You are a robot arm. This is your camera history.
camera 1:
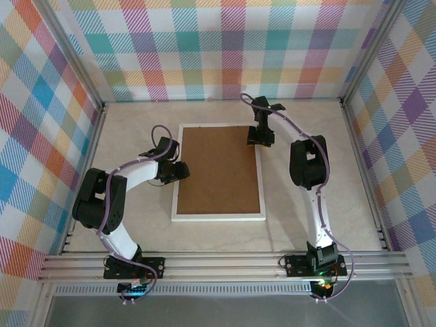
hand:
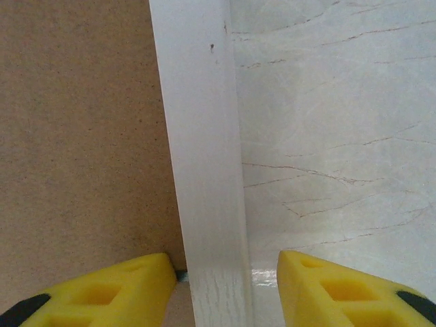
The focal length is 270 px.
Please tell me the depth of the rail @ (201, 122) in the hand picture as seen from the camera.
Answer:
Approximately 3.4 inches
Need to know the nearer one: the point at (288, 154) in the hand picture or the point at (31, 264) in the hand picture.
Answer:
The point at (288, 154) in the hand picture
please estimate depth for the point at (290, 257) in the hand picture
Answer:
Approximately 3.3 inches
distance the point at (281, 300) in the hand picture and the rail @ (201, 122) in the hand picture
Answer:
Approximately 2.6 inches
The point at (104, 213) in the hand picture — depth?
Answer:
Approximately 4.3 inches
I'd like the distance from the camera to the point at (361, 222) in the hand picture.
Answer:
Approximately 3.9 inches
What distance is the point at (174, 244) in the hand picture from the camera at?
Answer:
Approximately 4.3 inches
